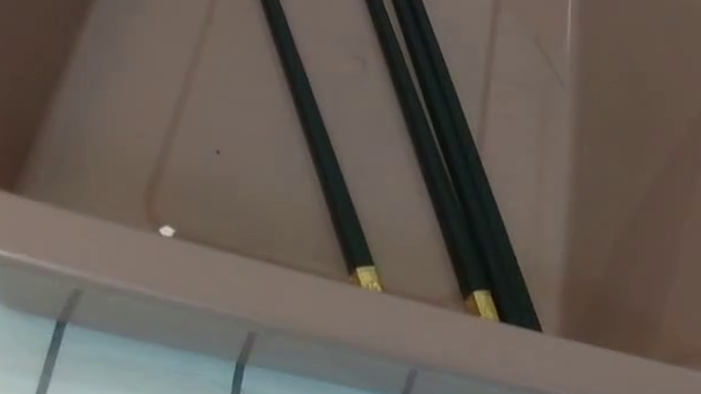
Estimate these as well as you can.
Q: Pixel (244, 354) is how far from pixel (103, 16) in inches?
A: 5 in
Q: Pixel (120, 345) — depth in inches?
A: 12 in
Q: At what distance from the camera does pixel (244, 354) appear in inches?
A: 11 in
Q: Estimate the camera's range to pixel (491, 35). [inches]
A: 16 in
Q: the depth at pixel (30, 13) in inches?
A: 12 in
Q: Less than 10 in between the lens and pixel (103, 16)? (Y/N)
A: N
Q: Does pixel (514, 174) fall at a range of less than 8 in from the camera? (Y/N)
A: N
Q: Guess how far pixel (515, 169) is from the lens. [inches]
A: 14 in
